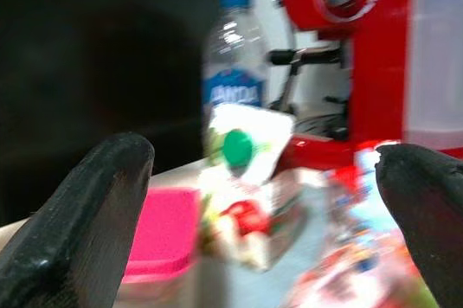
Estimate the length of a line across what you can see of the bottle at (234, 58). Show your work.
Actual size ≈ 6.1 cm
Edge pixels: (203, 58), (264, 58)
Size in pixels = 264 - 203 = 61 px
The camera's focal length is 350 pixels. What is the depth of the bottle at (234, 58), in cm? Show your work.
Depth = focal length × actual size / size in pixels = 350 × 6.1 / 61 = 35.0 cm
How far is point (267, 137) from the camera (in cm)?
26.3
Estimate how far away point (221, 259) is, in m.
0.273
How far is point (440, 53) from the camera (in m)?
0.356
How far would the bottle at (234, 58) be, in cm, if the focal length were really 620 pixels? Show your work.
Depth = focal length × actual size / size in pixels = 620 × 6.1 / 61 = 62.0 cm
